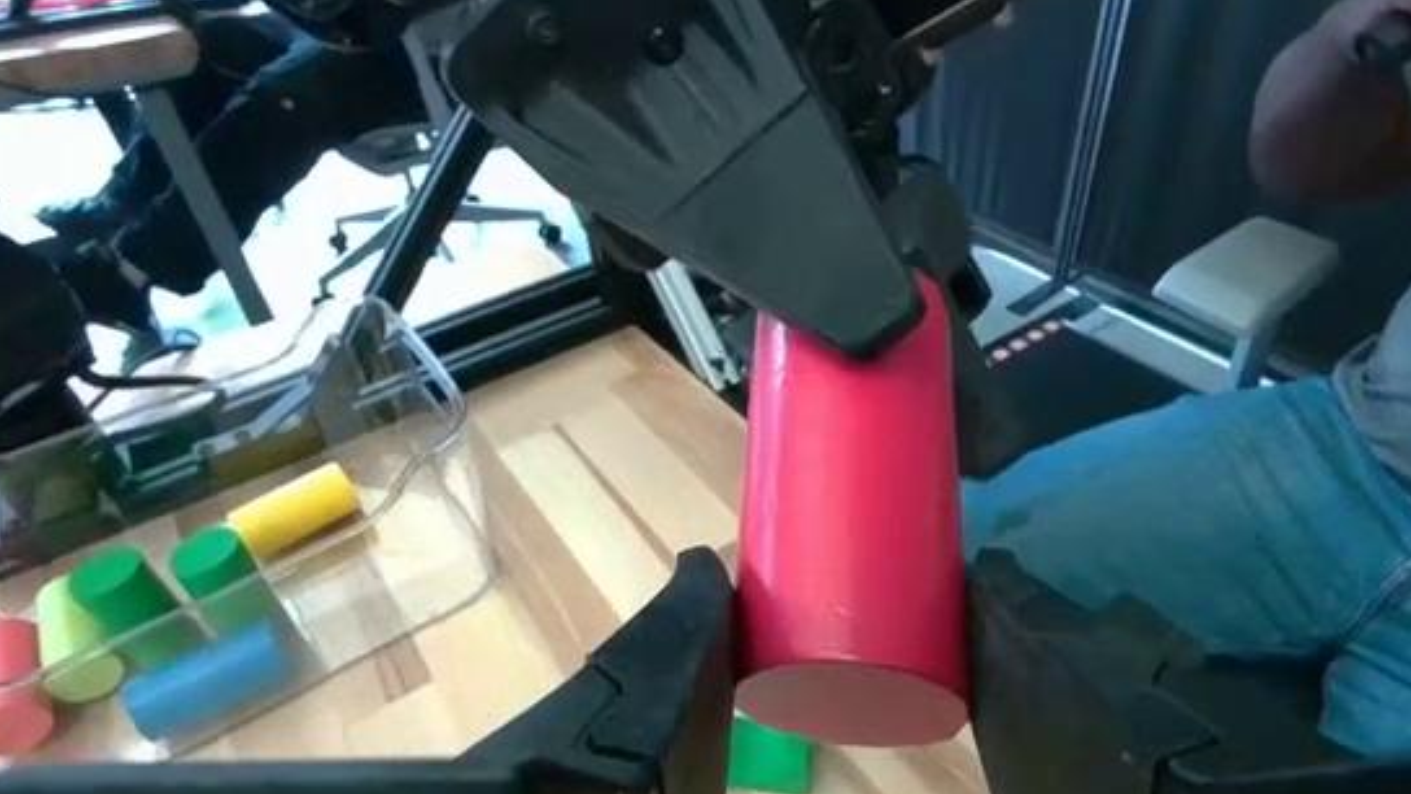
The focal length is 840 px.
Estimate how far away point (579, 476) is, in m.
0.503
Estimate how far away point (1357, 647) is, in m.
0.628
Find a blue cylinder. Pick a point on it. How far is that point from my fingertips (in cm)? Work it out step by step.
Where the fingertips would meet: at (843, 599), depth: about 11.0 cm
Blue cylinder: at (190, 694), depth: about 37.1 cm
Ahead = object depth - fingertip depth = 37.1 - 11.0 = 26.1 cm
Right of the fingertips: about -26.7 cm
Down from the fingertips: about 8.9 cm
Straight-line distance = sqrt(ahead^2 + right^2 + down^2) = sqrt(26.1^2 + (-26.7)^2 + 8.9^2) = 38.4 cm
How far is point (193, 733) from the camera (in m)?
0.381
